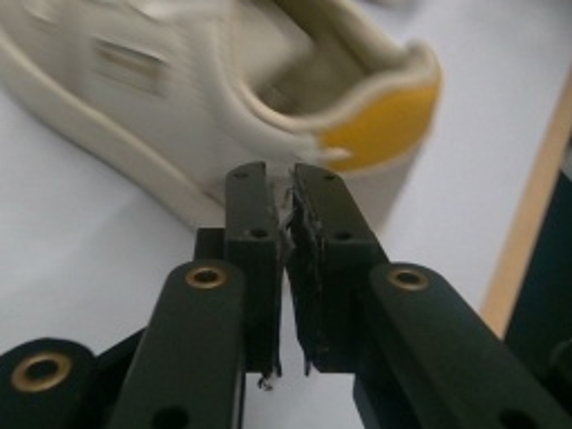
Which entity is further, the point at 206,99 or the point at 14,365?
the point at 206,99

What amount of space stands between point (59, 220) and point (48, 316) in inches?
1.14

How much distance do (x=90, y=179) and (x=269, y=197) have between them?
0.249ft

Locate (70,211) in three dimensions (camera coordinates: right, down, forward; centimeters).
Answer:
(-6.3, -0.1, 13.7)

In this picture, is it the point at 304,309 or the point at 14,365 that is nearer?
the point at 14,365

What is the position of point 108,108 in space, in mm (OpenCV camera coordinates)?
(-49, -29, 131)

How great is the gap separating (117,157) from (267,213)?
7.1 centimetres

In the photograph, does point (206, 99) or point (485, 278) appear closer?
point (206, 99)

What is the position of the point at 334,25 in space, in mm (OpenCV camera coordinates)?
(14, -55, 143)

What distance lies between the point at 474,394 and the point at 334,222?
3.9cm

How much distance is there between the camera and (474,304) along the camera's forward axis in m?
0.178

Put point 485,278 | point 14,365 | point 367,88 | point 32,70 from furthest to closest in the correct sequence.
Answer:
point 485,278 > point 32,70 > point 367,88 > point 14,365

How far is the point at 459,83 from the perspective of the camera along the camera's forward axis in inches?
10.13

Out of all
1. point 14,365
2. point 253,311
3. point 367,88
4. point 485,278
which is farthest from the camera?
point 485,278

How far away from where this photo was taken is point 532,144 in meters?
0.252

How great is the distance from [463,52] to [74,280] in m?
0.242

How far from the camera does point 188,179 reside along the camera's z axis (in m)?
0.132

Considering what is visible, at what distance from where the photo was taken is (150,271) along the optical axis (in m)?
0.137

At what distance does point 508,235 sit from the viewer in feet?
0.676

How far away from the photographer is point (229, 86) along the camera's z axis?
0.107 meters

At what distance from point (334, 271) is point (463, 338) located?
0.079 feet

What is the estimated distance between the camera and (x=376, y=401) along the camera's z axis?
0.075m

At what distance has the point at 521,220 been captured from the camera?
21.7 centimetres
